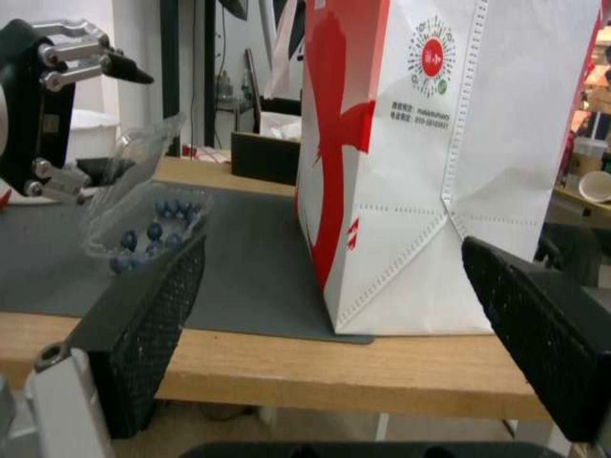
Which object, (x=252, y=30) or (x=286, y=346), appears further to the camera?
(x=252, y=30)

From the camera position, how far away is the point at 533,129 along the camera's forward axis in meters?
0.262

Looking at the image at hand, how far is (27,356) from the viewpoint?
0.234m

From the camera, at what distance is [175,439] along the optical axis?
1082 millimetres

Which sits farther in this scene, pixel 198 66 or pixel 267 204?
pixel 198 66

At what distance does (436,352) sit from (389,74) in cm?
19.2

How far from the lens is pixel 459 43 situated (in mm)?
239

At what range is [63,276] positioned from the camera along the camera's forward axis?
322mm

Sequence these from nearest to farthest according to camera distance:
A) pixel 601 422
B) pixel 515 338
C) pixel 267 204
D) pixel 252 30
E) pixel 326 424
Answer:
pixel 601 422
pixel 515 338
pixel 267 204
pixel 326 424
pixel 252 30

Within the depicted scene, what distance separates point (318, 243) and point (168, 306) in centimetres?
25.3

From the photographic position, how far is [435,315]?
29.8cm

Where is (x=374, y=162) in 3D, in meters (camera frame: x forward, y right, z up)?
(0.249, 0.057, 0.042)

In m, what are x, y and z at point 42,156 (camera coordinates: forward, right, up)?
(0.270, -0.232, 0.050)

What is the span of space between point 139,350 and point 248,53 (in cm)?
288.7

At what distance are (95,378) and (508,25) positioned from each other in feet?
1.012

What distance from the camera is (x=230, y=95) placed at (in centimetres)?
191.4

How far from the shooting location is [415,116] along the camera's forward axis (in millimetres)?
247

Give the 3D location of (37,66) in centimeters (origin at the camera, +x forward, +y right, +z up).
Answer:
(24.2, -21.3, 10.0)

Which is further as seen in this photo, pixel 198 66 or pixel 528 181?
pixel 198 66

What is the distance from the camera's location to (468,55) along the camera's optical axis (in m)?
0.243

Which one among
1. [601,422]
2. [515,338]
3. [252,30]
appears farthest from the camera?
[252,30]

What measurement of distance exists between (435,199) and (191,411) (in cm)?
119.2

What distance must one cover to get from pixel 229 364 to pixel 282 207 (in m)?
0.364
